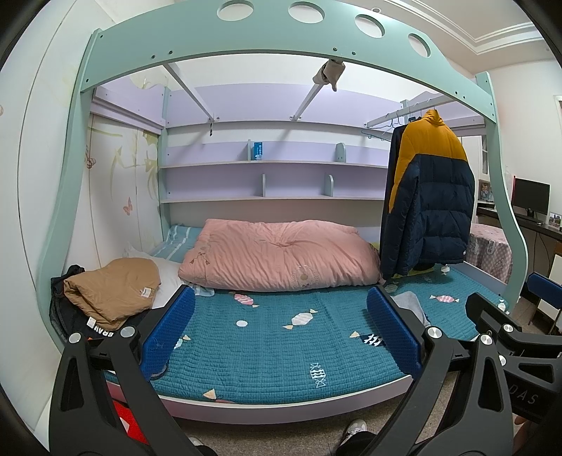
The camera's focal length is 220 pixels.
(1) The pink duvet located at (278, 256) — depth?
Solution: 1000 millimetres.
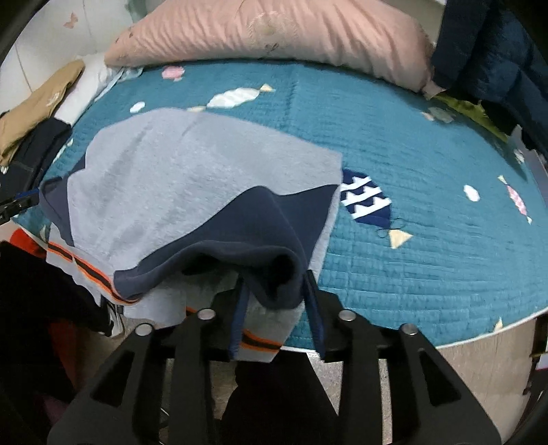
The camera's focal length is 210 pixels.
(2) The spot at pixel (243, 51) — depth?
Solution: 390 millimetres.
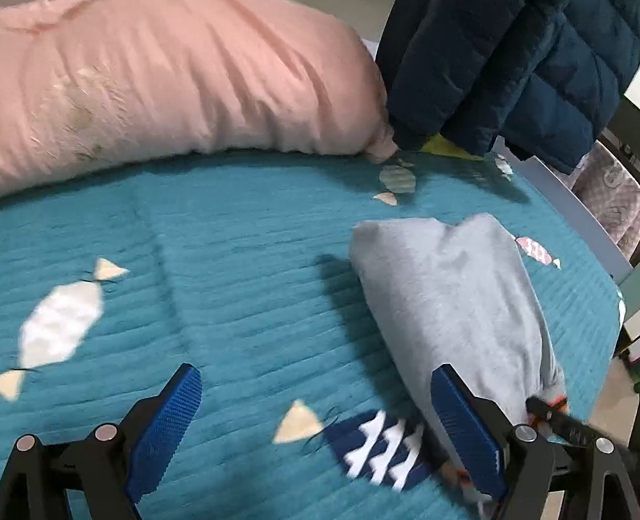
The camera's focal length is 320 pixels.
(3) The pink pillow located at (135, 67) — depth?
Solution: 223 millimetres.
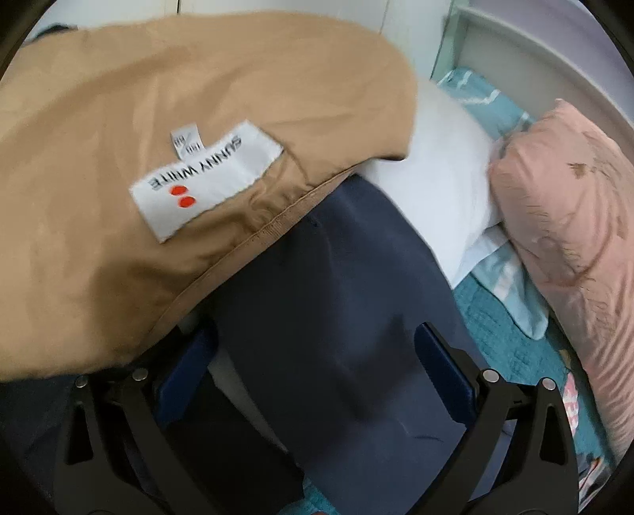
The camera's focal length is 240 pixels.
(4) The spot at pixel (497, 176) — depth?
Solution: 173 millimetres.
